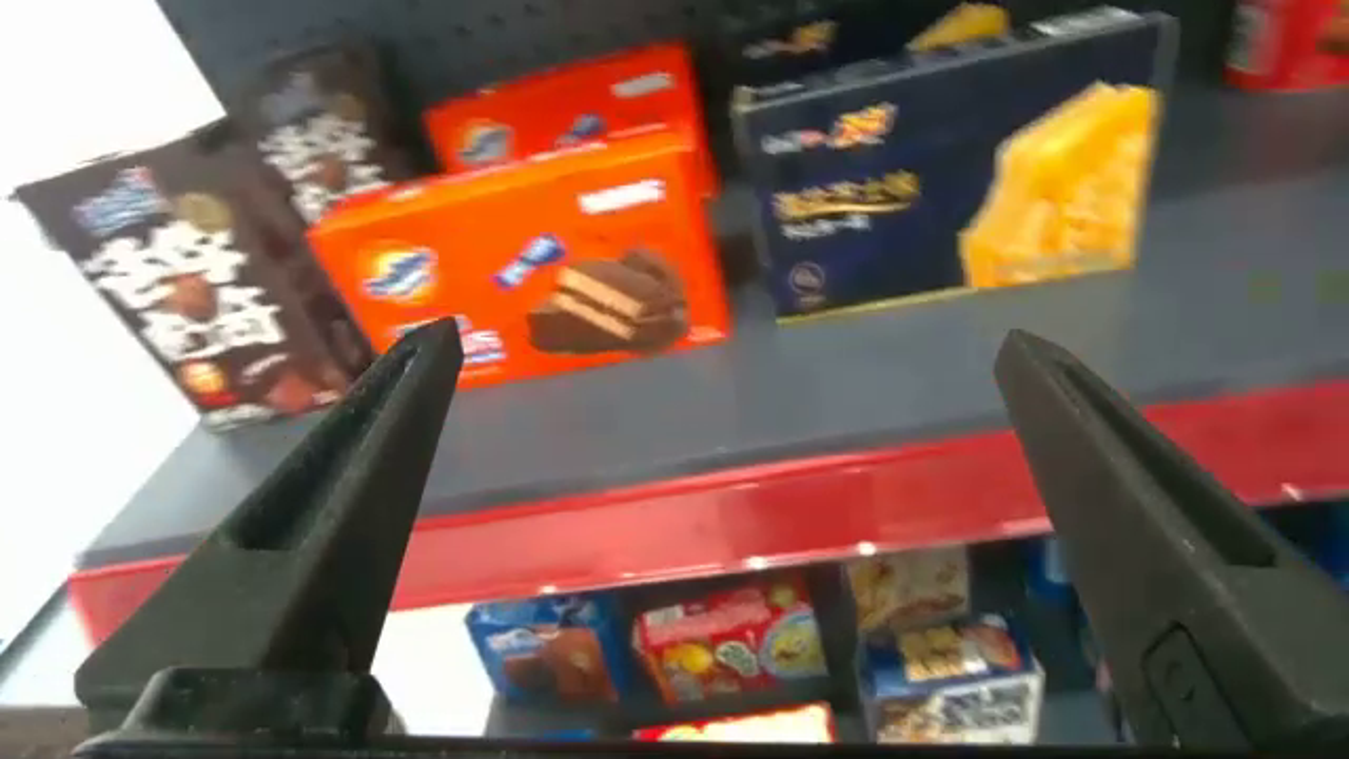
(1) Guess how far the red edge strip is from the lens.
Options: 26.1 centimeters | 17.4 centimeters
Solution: 26.1 centimeters
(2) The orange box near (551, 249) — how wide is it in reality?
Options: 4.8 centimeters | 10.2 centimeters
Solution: 10.2 centimeters
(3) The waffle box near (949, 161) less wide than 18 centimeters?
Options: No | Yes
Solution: Yes
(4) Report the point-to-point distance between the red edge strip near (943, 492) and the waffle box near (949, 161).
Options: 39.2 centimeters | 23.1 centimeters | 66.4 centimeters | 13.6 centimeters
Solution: 13.6 centimeters
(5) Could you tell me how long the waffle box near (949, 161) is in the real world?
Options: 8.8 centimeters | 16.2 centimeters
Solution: 16.2 centimeters
